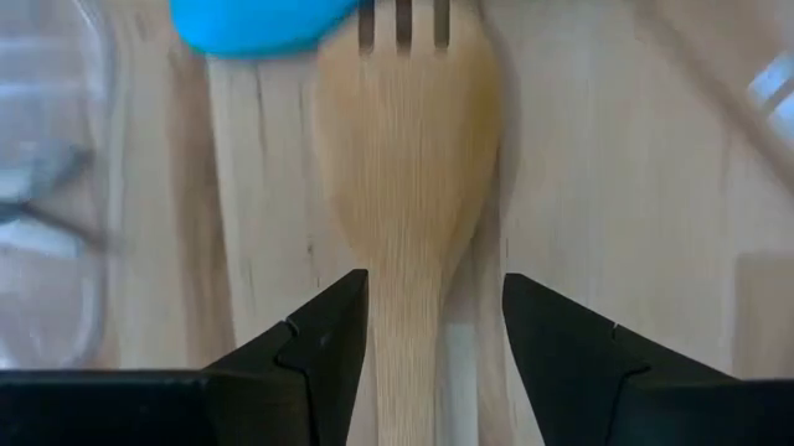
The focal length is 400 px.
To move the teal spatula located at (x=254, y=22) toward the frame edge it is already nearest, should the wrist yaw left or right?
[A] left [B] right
B
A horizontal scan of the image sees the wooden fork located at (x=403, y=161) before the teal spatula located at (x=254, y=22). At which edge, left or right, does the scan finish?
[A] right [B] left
B
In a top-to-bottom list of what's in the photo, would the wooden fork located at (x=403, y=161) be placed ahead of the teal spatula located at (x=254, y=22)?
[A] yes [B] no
B
